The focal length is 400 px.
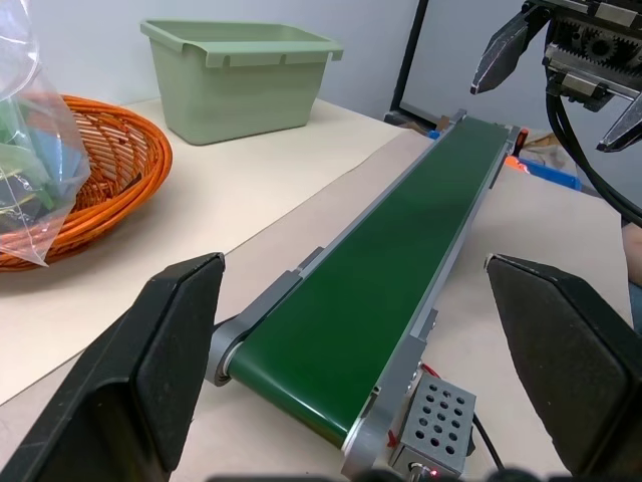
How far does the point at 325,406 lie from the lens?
0.202 metres

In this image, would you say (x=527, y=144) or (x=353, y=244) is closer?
(x=353, y=244)

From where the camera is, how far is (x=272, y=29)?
680 mm

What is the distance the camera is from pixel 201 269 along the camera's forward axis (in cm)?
8.6

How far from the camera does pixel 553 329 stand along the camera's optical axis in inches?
2.95

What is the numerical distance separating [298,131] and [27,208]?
0.470 metres

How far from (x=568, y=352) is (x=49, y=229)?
31.4 centimetres

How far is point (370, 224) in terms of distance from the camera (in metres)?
0.349

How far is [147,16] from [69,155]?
342 millimetres

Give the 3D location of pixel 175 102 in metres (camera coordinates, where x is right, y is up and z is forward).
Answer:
(-0.205, 0.196, 0.551)

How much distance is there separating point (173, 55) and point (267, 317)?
42.0 centimetres

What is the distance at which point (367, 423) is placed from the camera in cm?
19.4

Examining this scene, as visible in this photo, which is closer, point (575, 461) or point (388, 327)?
point (575, 461)

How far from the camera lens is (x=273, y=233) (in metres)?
0.422

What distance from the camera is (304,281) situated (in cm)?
27.2

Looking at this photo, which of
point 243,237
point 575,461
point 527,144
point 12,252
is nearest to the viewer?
point 575,461

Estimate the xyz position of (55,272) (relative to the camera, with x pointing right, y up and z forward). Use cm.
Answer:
(-21.9, -2.5, 32.3)

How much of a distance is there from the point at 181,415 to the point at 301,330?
0.552 feet

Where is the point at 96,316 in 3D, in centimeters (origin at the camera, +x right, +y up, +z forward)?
(-17.0, -5.6, 29.6)

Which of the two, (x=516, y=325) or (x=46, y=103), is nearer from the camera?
(x=516, y=325)

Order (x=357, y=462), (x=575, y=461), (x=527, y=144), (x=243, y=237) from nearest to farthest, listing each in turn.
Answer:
1. (x=575, y=461)
2. (x=357, y=462)
3. (x=243, y=237)
4. (x=527, y=144)

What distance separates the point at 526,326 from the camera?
0.084 metres

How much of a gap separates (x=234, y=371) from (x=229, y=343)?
15mm
